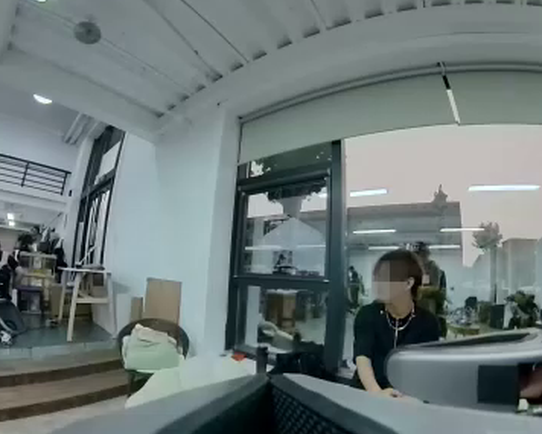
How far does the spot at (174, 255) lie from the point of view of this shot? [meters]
2.01 m
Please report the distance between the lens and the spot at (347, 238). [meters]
1.54 m
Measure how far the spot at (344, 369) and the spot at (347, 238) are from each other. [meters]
0.93 m
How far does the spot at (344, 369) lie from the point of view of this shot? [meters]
1.34 m
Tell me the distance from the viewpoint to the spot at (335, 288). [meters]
1.43 m
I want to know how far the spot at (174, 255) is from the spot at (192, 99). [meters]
1.62 m
